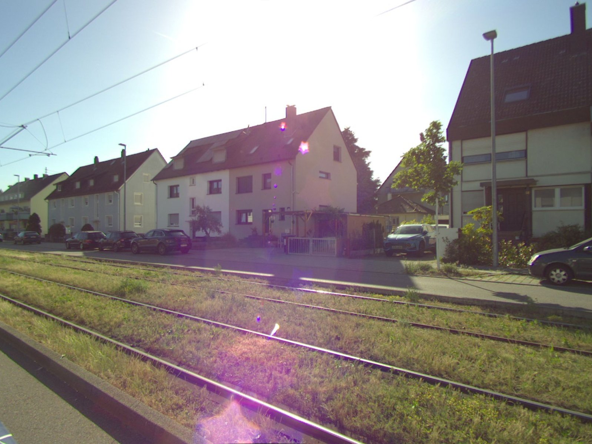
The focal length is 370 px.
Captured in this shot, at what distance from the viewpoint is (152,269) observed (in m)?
12.8

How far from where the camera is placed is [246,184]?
30928 mm

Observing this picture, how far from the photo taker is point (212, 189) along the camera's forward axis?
34247 millimetres

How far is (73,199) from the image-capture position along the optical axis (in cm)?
5019

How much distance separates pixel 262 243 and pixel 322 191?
8539 millimetres

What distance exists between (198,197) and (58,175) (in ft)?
157

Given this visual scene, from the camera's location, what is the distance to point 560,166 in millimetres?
18481

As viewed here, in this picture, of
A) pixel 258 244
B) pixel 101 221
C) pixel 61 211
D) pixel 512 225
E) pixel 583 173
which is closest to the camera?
pixel 583 173

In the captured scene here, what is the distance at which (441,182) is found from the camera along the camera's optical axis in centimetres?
1249

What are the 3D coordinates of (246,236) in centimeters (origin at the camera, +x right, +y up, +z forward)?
(-417, -121, 3056)

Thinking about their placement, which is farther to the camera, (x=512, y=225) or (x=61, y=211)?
(x=61, y=211)

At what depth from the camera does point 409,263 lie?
50.4 ft

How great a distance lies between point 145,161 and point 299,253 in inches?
1281

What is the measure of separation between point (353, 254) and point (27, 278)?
13.6 metres

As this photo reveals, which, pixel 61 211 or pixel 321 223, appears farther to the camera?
pixel 61 211

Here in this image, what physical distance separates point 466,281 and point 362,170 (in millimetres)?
44968

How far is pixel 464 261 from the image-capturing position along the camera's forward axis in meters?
15.5

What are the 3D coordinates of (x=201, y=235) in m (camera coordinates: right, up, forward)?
(-8.90, -1.22, 33.95)

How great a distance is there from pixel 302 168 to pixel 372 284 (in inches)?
760

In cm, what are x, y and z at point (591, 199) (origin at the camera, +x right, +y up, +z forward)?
(1332, 98, 1781)

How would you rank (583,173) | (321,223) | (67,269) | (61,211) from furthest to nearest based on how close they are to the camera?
(61,211) > (321,223) > (583,173) > (67,269)

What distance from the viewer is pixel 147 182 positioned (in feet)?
152
